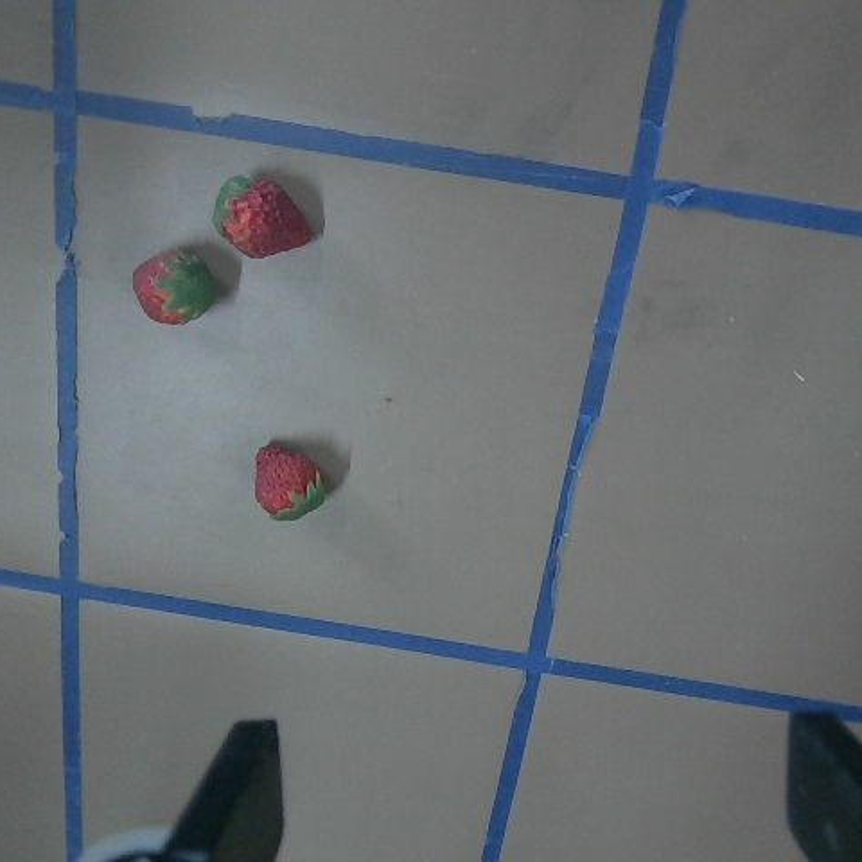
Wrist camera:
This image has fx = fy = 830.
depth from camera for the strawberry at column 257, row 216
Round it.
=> about 0.33 m
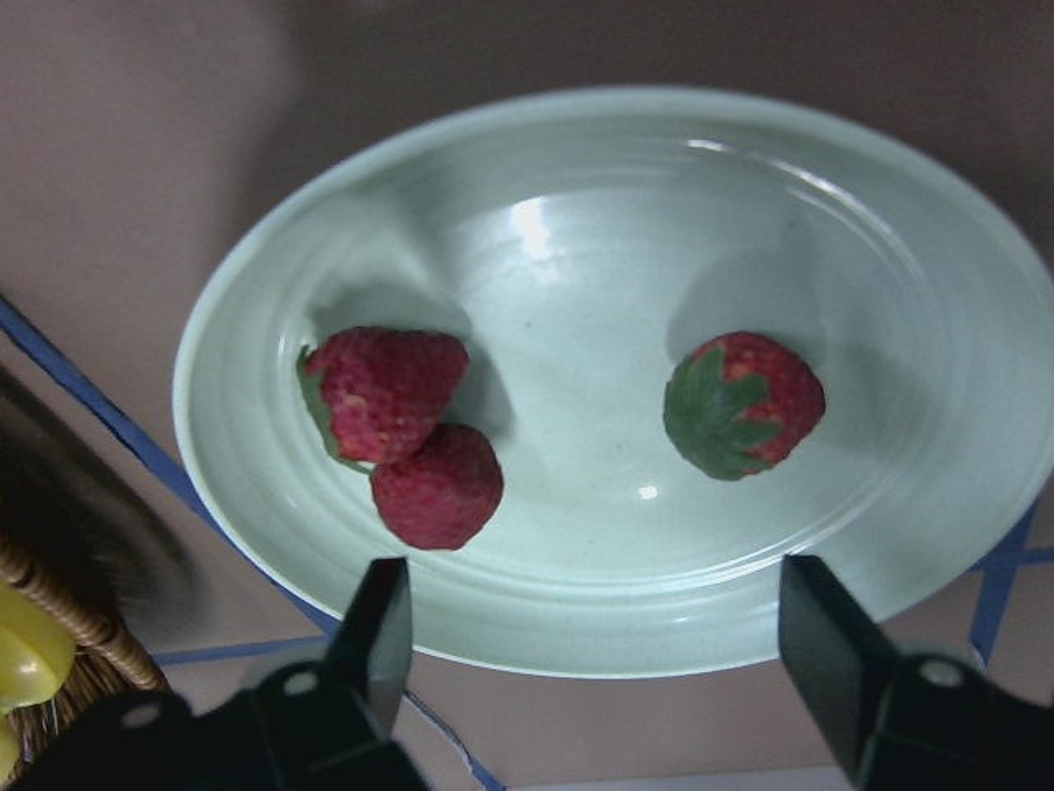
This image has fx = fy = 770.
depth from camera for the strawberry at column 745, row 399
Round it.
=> about 0.15 m
